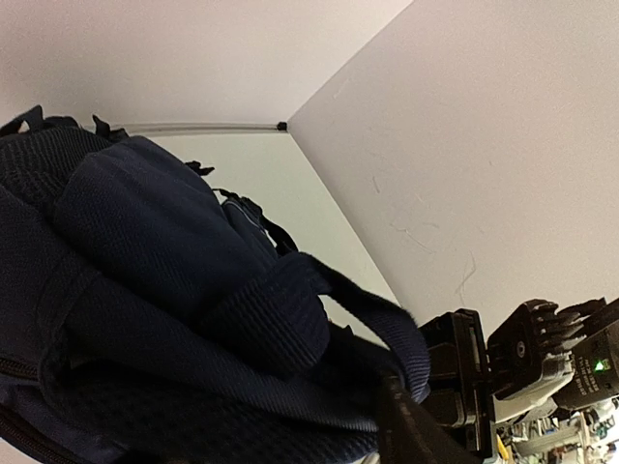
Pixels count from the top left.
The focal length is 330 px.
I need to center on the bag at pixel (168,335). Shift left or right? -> Left
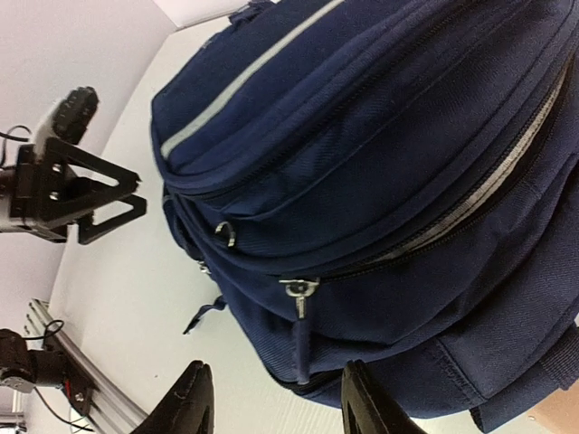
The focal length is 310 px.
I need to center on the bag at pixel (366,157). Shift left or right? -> Right
